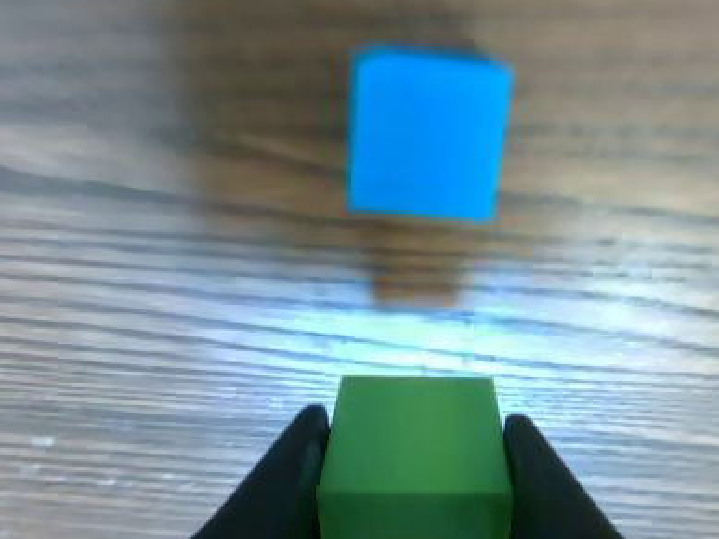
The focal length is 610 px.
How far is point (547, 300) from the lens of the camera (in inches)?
5.57

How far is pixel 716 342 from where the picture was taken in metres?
0.14

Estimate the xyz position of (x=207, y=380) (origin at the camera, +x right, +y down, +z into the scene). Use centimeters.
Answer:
(-3.8, 2.8, 15.8)

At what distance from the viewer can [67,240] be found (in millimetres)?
146

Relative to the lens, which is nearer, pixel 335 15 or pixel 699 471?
pixel 335 15

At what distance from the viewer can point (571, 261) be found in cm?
13.7

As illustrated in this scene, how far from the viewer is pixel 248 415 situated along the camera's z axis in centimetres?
16.1

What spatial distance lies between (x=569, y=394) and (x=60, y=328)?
128mm

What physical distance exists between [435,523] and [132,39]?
0.362 feet

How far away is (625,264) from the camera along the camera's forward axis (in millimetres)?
136

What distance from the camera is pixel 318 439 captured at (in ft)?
0.30

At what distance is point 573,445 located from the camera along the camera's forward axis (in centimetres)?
15.7

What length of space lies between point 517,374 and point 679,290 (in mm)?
43

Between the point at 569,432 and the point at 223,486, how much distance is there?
0.10 metres

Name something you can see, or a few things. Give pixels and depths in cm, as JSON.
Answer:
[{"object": "blue cube", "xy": [428, 131], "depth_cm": 10.7}, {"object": "green cube", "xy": [415, 489], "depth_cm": 8.0}]

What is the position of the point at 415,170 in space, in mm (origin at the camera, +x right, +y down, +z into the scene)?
(10, -18, 109)

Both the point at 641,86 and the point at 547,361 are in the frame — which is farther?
the point at 547,361

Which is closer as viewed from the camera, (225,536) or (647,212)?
(225,536)
